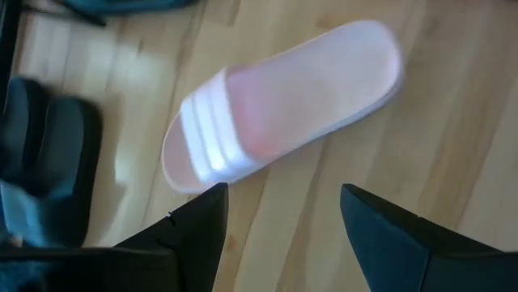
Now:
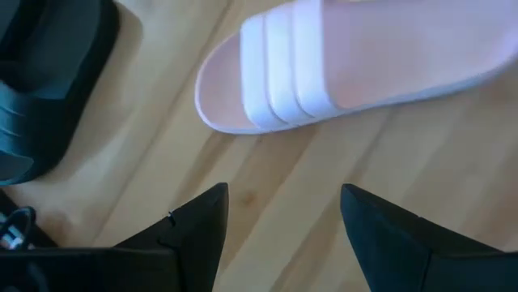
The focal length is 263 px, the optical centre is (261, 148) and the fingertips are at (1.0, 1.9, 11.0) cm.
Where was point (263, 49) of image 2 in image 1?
[197, 124]
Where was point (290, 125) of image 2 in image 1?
[238, 176]
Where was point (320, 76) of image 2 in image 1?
[237, 139]
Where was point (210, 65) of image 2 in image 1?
[168, 142]
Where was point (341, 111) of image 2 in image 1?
[270, 159]
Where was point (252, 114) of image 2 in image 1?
[204, 176]
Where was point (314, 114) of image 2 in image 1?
[246, 168]
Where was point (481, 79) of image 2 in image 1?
[386, 99]
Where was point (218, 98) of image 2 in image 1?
[179, 167]
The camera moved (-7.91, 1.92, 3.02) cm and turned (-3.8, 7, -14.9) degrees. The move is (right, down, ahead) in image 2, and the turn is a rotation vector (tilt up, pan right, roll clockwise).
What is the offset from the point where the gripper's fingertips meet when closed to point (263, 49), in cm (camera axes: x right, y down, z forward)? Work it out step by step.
In image 1: (197, 124)
Lens distortion: small
Without the rotation = (197, 124) rotated by (3.8, -7, 14.9) degrees = (172, 84)
Shift in x = 172 - 263 = -91 px
Pixels from centre = 172 - 261 = -89 px
Depth = (focal length × move right - pixels from centre × move ahead) / shift = (263 × (-7.91) - (-89) × 3.02) / (-91) = (-2080.33 - (-268.78)) / (-91) = -1811.55 / (-91) = 19.9 cm
Right of the camera = (x - centre x) × depth / focal length = (263 - 261) × 19.9 / 263 = 0.2 cm
Down from the camera = (y - centre y) × depth / focal length = (49 - 148) × 19.9 / 263 = -7.5 cm
Offset = (right, down, depth) - fingertips = (0.2, -7.5, 19.9) - (1.0, 1.9, 11.0) = (-0.8, -9.4, 8.9) cm
If I closed now, would that point be between the fingertips? no
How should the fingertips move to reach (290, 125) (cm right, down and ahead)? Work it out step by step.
In image 1: (238, 176)
Lens distortion: small
Without the rotation = (238, 176) rotated by (3.8, -7, 14.9) degrees = (201, 148)
Shift in x = 201 - 290 = -89 px
Pixels from centre = 201 - 261 = -60 px
Depth = (focal length × move right - pixels from centre × move ahead) / shift = (263 × (-7.91) - (-60) × 3.02) / (-89) = (-2080.33 - (-181.2)) / (-89) = -1899.13 / (-89) = 21.3 cm
Right of the camera = (x - centre x) × depth / focal length = (290 - 261) × 21.3 / 263 = 2.3 cm
Down from the camera = (y - centre y) × depth / focal length = (125 - 148) × 21.3 / 263 = -1.9 cm
Offset = (right, down, depth) - fingertips = (2.3, -1.9, 21.3) - (1.0, 1.9, 11.0) = (1.3, -3.8, 10.3) cm
If I closed now, would that point be between the fingertips? no
